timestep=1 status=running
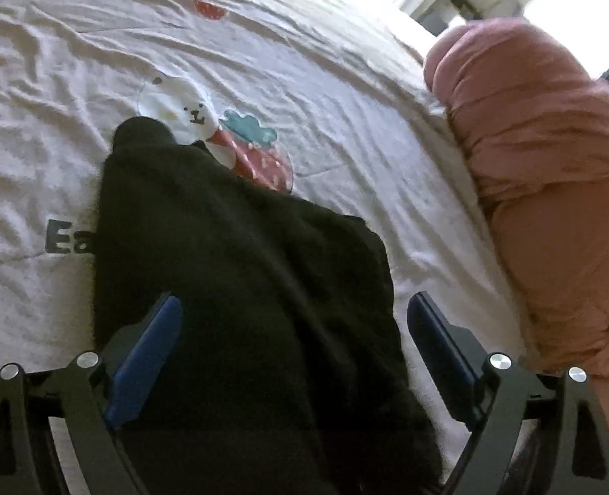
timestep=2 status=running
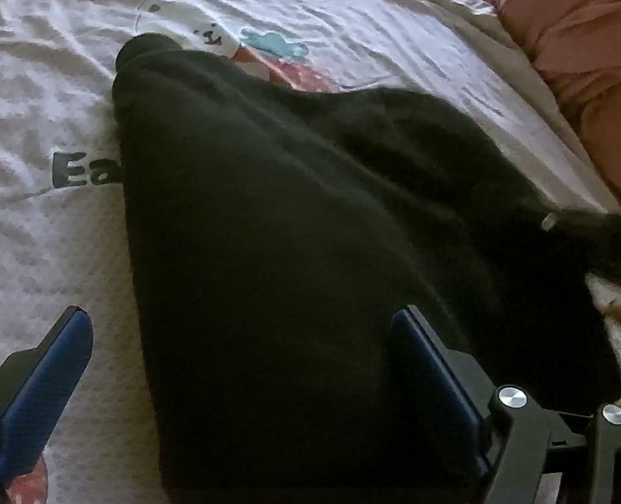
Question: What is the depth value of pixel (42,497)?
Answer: ~10 cm

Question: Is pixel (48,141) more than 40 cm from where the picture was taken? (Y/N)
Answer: N

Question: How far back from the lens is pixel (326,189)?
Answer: ~17 cm

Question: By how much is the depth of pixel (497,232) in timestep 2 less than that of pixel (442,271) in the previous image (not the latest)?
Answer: 16 cm

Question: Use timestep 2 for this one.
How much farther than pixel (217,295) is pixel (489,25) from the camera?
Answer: ~35 cm

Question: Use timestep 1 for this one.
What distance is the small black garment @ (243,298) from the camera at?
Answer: ~16 cm

